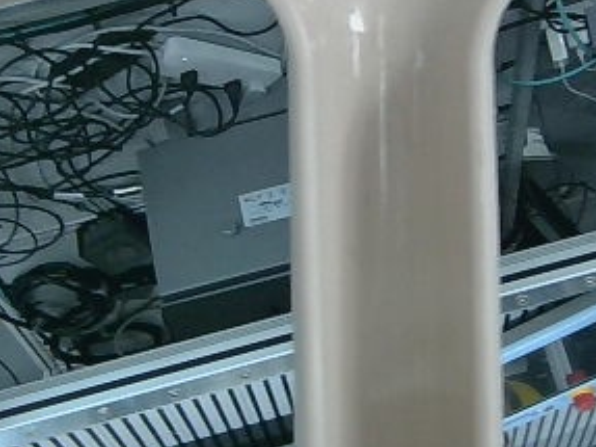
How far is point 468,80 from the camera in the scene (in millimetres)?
142

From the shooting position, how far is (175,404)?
34.57 inches

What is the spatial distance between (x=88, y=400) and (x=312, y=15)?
0.77 m

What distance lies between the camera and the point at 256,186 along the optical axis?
1528 mm

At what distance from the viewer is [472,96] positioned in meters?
0.14

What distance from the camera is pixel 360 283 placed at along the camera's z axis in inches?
5.66

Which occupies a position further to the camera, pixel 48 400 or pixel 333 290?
pixel 48 400

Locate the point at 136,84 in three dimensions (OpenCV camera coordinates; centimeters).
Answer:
(-25.8, -22.2, 153.9)

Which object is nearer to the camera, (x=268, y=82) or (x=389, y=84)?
(x=389, y=84)

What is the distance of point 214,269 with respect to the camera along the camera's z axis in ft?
4.79

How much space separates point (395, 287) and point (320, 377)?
0.02 meters

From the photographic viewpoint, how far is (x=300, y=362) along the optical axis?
141 millimetres

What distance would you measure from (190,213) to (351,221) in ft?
4.58

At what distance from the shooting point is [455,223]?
0.14 metres

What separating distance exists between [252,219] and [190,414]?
62.6 centimetres

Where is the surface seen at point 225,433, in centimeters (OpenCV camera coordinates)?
(-6.8, 19.7, 92.0)

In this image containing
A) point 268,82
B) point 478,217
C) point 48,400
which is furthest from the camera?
point 268,82

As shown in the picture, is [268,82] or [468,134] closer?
[468,134]

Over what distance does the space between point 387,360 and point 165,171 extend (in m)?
1.47

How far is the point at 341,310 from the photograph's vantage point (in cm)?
14.3

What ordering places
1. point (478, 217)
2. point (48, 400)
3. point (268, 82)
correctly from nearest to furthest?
point (478, 217) → point (48, 400) → point (268, 82)

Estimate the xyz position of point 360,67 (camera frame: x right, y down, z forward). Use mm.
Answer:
(9, -24, 146)

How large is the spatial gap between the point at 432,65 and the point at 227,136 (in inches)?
57.66
